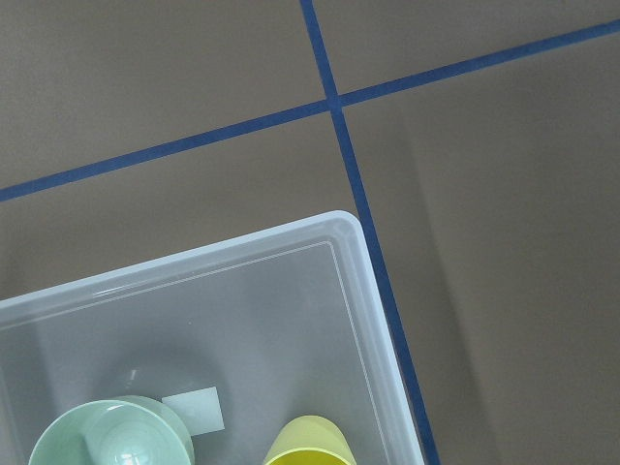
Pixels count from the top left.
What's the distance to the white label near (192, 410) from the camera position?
Looking through the camera, the white label near (192, 410) is about 36.2 centimeters away.
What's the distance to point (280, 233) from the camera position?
Looking through the camera, point (280, 233) is about 26.5 centimeters away.
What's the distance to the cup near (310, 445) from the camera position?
Looking through the camera, the cup near (310, 445) is about 28.4 centimeters away.
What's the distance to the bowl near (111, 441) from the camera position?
Looking through the camera, the bowl near (111, 441) is about 36.1 centimeters away.
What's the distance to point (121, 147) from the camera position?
Looking through the camera, point (121, 147) is about 36.8 centimeters away.
